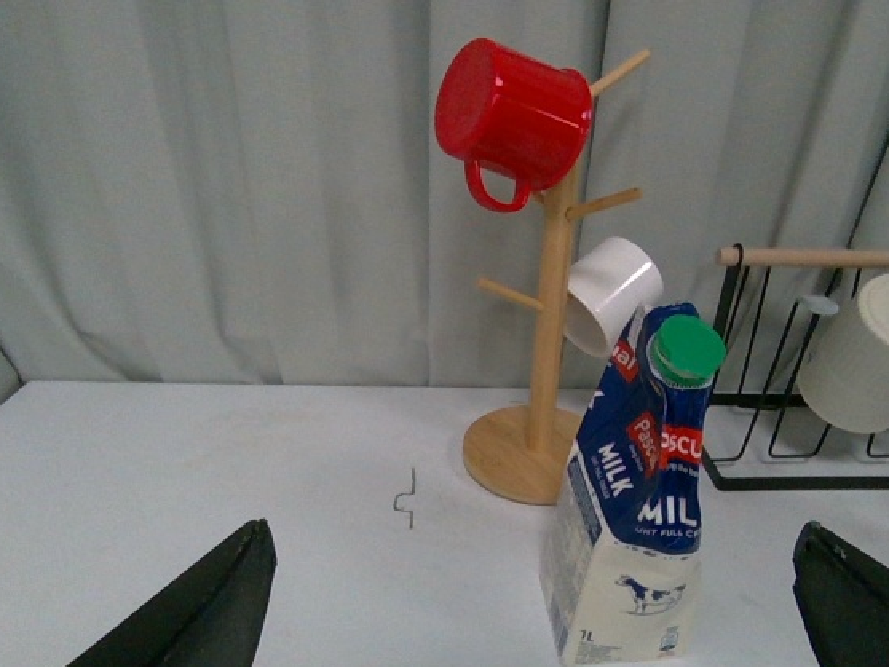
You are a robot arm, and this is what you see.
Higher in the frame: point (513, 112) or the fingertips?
point (513, 112)
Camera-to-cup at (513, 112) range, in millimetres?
348 mm
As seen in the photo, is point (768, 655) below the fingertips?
yes
